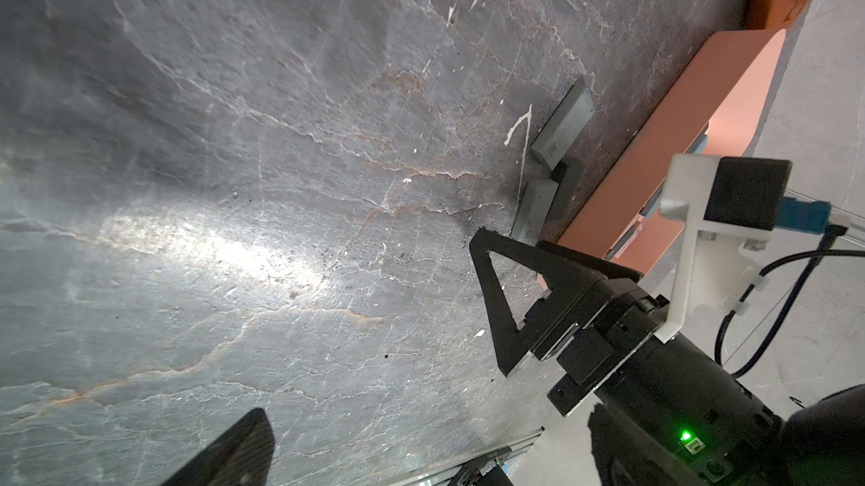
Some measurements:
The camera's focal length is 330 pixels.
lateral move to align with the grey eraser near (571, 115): 8cm right.
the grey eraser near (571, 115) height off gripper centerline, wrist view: 6cm up.
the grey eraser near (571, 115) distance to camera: 20cm.
